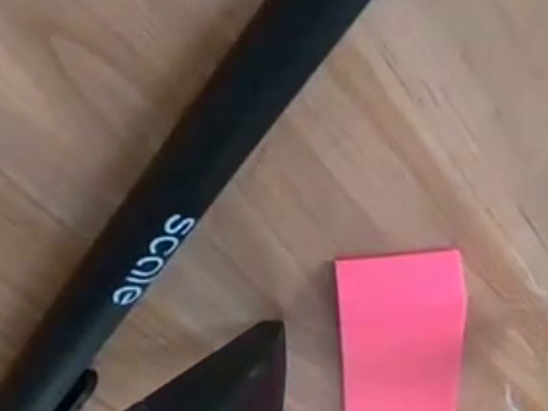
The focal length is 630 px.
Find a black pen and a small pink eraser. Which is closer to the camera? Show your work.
Black pen: at (201, 180), depth: about 8.3 cm
Small pink eraser: at (400, 359), depth: about 11.4 cm
Comparison: 8.3 < 11.4
Closer to the camera: black pen
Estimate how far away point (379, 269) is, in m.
0.104
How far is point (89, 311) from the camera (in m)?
0.092
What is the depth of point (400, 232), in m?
0.103
